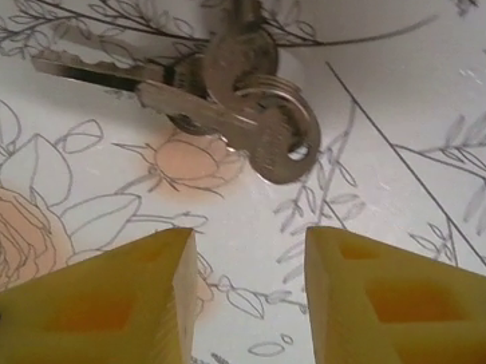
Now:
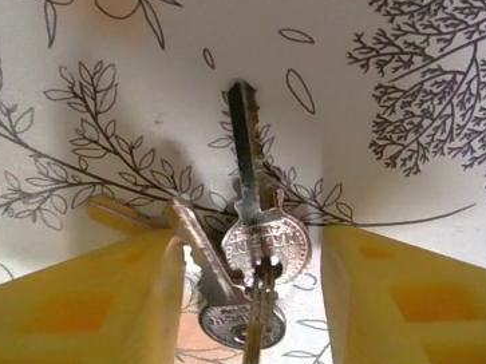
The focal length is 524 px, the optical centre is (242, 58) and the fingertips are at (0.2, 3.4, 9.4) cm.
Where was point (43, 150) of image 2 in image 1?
out of view
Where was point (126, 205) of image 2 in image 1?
[100, 37]
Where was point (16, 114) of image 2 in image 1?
out of view
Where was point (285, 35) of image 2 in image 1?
out of view
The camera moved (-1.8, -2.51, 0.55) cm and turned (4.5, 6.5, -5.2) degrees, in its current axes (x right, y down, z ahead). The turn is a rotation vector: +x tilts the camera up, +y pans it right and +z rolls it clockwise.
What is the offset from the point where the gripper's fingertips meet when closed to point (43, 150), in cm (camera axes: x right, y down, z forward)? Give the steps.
In image 1: out of view, so can't triangulate
Depth by eye ≈ 8.7 cm
Right of the camera = (x - centre x) · depth / focal length = (43 - 242) · 8.7 / 524 = -3.3 cm
Down from the camera = (y - centre y) · depth / focal length = (150 - 58) · 8.7 / 524 = 1.5 cm
From the fingertips = (right, down, depth) - fingertips = (-3.3, 1.5, 8.7) - (0.2, 3.4, 9.4) = (-3.5, -1.9, -0.7) cm
If I closed now, would that point be between the fingertips? no
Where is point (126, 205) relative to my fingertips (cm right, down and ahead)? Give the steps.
In image 1: (100, 37)
Lens distortion: small
With the camera's turn undone = (100, 37) rotated by (-4.5, -6.5, 5.2) degrees = (35, 62)
Disparity in y = 62 - 205 = -143 px
Pixels from centre = 62 - 58 = 4 px
Depth = (focal length · move down - pixels from centre · move ahead) / disparity = (524 · (-2.51) - 4 · 0.55) / (-143) = (-1315.24 - 2.2) / (-143) = -1317.44 / (-143) = 9.2 cm
Right of the camera = (x - centre x) · depth / focal length = (126 - 242) · 9.2 / 524 = -2.0 cm
Down from the camera = (y - centre y) · depth / focal length = (205 - 58) · 9.2 / 524 = 2.6 cm
From the fingertips = (right, down, depth) - fingertips = (-2.0, 2.6, 9.2) - (0.2, 3.4, 9.4) = (-2.2, -0.8, -0.2) cm
If I closed now, would that point be between the fingertips? maybe
